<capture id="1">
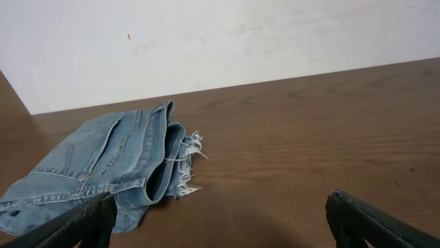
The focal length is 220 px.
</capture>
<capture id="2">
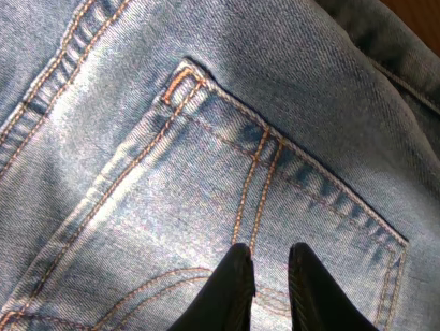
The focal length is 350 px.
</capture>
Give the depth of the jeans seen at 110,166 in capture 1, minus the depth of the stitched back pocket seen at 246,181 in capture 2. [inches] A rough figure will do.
8 inches
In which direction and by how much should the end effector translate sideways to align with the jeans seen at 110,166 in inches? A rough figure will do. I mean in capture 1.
Left: 6 inches
